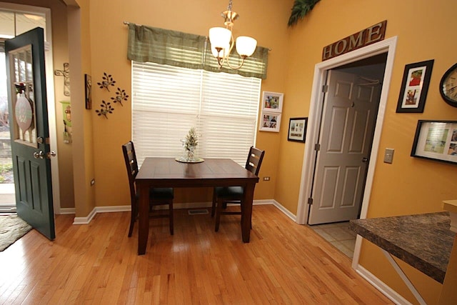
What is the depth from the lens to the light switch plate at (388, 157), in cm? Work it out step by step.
Opposite edges: (390, 148), (387, 163)
True size across the line of sight ≈ 13.7 cm
Apparent size = √((390 − 387)² + (163 − 148)²) = 15 px
Focal length ≈ 210 px
Depth = focal length × true size ÷ apparent size = 210 × 13.7 ÷ 15 = 191.8 cm
